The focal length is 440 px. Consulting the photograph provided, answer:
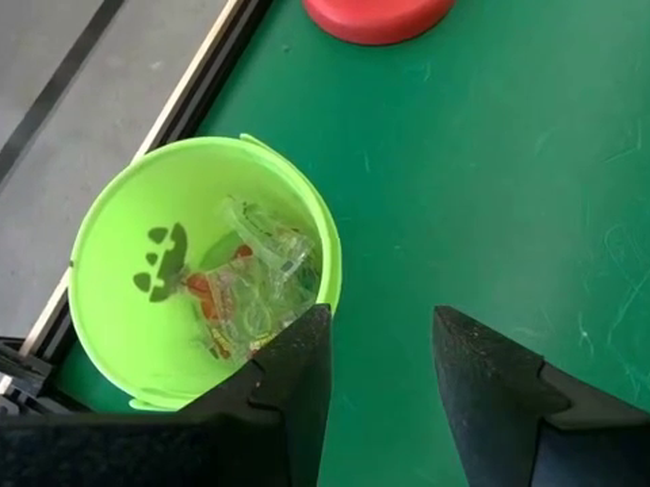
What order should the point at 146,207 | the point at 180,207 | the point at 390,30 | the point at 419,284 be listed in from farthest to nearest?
the point at 390,30 > the point at 419,284 > the point at 180,207 > the point at 146,207

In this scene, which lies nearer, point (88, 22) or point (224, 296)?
point (224, 296)

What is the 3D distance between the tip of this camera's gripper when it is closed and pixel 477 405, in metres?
0.035

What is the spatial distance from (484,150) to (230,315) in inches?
9.18

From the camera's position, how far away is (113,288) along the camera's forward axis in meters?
0.273

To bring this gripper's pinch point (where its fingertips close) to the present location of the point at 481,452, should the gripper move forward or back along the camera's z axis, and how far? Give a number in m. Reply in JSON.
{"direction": "back", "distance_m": 0.032}

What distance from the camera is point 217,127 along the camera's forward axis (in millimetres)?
390

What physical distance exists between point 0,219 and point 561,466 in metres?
1.695

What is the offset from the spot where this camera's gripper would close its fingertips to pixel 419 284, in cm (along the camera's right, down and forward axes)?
(5.7, 1.1, 22.3)

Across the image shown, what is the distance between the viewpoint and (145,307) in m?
0.299

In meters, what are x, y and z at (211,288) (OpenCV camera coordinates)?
(-0.078, 0.031, 0.307)

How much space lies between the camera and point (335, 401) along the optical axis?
32.2cm

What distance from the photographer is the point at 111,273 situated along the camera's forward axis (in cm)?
27.3

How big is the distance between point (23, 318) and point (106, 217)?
1295 mm

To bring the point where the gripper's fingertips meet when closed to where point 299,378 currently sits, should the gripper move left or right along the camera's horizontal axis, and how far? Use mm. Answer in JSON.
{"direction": "left", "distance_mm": 19}

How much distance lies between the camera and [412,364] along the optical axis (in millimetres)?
319

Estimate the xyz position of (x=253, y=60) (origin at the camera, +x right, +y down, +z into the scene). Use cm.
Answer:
(-6.4, -16.6, 40.1)

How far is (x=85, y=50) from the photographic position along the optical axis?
4.916ft

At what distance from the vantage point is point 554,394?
0.062 meters

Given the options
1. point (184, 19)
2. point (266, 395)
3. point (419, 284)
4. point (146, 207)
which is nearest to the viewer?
point (266, 395)

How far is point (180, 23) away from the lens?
146.4 centimetres

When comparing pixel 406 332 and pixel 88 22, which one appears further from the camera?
pixel 88 22

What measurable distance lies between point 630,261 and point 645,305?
0.033 meters

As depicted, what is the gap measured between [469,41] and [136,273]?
1.069ft

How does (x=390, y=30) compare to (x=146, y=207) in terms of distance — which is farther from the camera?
(x=390, y=30)

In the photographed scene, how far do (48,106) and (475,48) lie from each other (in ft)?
5.034

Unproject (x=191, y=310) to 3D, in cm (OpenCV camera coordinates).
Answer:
(-9.8, 5.0, 32.8)
